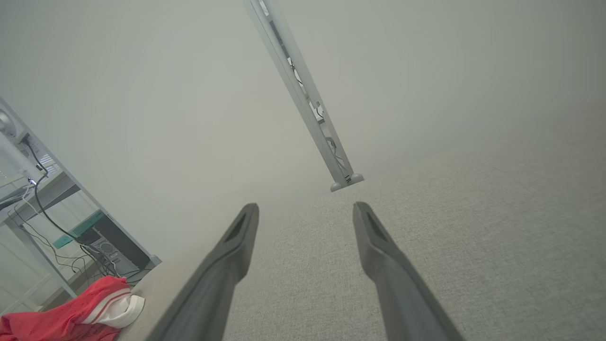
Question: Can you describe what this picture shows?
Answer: A tilted view past two gripper fingers shows a plain grey surface, a pale wall, a metal post with wires running along it, and some red cloth near cables and equipment on the left.

Question: Please report the distance between the lens and the spot at pixel <481, 206>. Give it in millimetres. Return JSON.
Answer: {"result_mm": 253}

Question: Depth reading at the spot near <50, 188>? Give it in millimetres. Return JSON.
Answer: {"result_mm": 1048}

Question: Taking depth into account, what's the distance between the spot near <50, 188> and the spot at pixel <244, 15>? Give it in millimetres. Return JSON.
Answer: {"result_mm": 1208}

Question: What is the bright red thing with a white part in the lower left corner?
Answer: A piece of red and white cloth

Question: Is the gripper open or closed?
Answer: The gripper is open.

